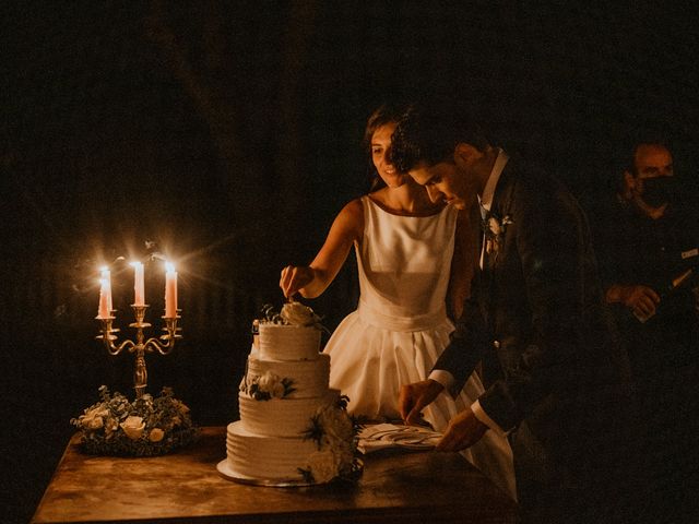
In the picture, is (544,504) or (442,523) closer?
(442,523)

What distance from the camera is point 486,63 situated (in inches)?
153

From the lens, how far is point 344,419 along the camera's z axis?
242cm

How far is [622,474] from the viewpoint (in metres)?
2.79

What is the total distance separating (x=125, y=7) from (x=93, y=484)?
2465 millimetres

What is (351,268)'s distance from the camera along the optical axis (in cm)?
408

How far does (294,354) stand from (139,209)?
72.3 inches

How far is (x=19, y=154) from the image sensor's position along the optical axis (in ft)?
12.8

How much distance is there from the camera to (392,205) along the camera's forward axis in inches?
144

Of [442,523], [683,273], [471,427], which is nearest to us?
[442,523]

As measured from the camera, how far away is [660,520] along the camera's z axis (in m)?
3.46

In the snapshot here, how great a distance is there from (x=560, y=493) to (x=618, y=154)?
5.29 feet

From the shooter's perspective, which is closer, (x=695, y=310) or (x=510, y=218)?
(x=510, y=218)

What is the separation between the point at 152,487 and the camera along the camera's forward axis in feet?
7.81

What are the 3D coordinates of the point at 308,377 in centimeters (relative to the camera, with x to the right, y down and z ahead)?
(-13, 36, 247)

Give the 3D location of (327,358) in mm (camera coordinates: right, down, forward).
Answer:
(-72, 310, 2562)

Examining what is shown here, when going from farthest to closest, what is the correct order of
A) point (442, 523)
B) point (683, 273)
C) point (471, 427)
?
point (683, 273) → point (471, 427) → point (442, 523)

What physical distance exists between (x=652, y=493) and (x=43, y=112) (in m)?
3.36

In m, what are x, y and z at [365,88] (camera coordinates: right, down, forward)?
(0.08, -0.87, 4.01)

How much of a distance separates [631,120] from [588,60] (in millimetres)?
345

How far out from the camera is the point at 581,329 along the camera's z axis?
2611 mm

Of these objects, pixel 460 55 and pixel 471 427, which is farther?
pixel 460 55

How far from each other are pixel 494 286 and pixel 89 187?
2.18 m
